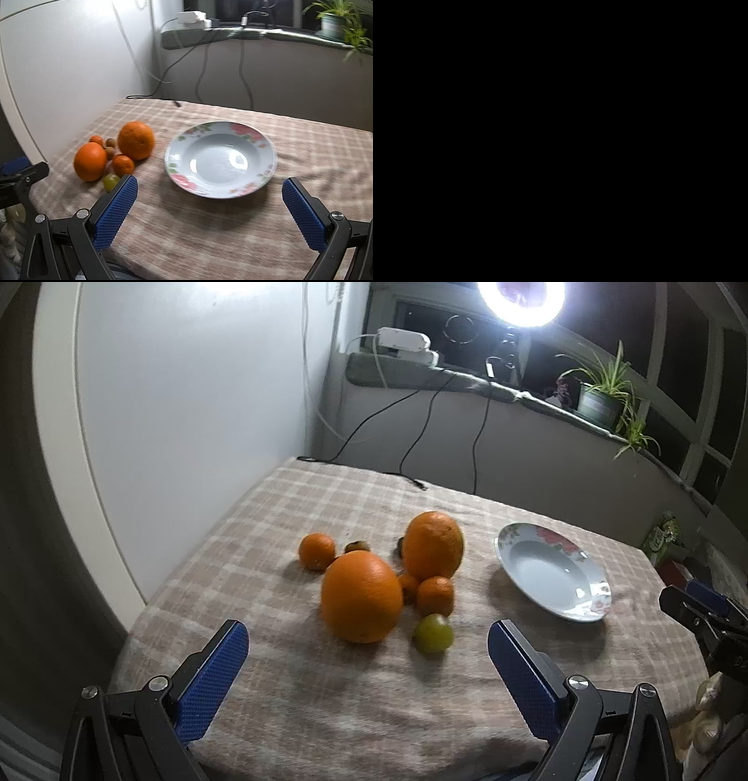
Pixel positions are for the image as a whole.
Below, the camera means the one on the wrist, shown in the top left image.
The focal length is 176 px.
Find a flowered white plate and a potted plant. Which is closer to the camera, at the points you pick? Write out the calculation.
Flowered white plate: pixel (220, 159), depth ≈ 30.3 cm
Potted plant: pixel (335, 19), depth ≈ 43.3 cm
Comparison: 30.3 < 43.3
Closer: flowered white plate
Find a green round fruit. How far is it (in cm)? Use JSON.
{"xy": [111, 182], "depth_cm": 24.2}
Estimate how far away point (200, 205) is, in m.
0.232
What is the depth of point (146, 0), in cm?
56.7
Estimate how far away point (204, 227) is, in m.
0.202
